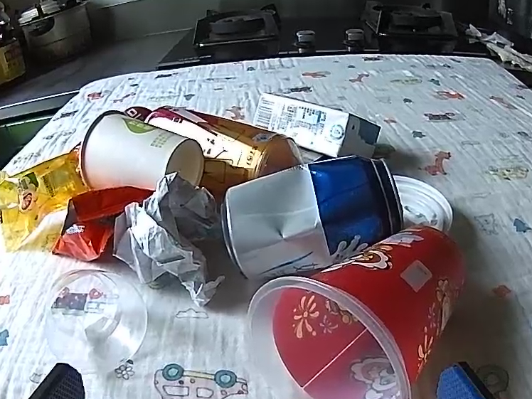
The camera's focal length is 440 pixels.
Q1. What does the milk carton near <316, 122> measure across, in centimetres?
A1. approximately 4.2 centimetres

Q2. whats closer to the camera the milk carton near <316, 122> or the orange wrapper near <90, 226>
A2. the orange wrapper

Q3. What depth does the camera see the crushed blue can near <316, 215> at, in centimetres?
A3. approximately 26.6 centimetres

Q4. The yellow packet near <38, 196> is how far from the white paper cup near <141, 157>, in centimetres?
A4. approximately 10.1 centimetres

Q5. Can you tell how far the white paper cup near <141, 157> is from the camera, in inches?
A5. approximately 12.4 inches

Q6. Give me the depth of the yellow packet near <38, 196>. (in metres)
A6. approximately 0.333 metres

